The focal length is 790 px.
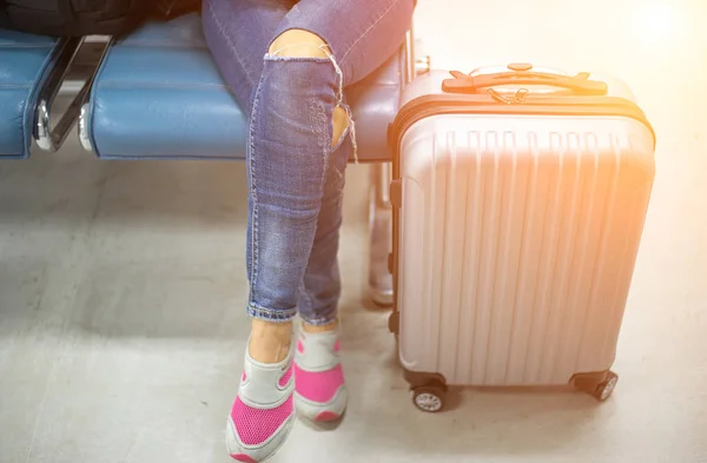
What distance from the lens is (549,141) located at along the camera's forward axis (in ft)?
3.49

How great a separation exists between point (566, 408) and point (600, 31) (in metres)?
1.26

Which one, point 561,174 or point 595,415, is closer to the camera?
point 561,174

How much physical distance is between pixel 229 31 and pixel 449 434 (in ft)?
2.48

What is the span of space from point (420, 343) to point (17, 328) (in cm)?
78

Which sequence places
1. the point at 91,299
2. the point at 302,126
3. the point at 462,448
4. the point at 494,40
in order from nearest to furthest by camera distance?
1. the point at 302,126
2. the point at 462,448
3. the point at 91,299
4. the point at 494,40

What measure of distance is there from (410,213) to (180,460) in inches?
22.1

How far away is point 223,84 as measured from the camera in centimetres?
132

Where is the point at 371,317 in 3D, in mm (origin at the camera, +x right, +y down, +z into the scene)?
(36, 168, 1536)

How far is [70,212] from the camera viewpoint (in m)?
1.75

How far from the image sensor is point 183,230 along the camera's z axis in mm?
1721

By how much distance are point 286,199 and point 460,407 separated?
1.75 feet

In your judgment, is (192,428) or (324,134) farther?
(192,428)

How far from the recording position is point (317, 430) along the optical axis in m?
1.33

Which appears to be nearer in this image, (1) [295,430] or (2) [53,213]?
(1) [295,430]

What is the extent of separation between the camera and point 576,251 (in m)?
1.16

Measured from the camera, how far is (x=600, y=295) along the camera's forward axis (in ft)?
3.96

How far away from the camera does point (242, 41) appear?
124 centimetres

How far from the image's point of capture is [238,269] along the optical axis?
5.35 ft

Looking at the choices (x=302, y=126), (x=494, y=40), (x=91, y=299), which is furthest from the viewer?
(x=494, y=40)

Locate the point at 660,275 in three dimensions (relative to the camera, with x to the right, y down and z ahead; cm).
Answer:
(62, 9, 160)

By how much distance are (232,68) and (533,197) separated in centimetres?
52

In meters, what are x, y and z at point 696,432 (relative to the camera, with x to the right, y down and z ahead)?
(0.57, 0.34, 1.31)
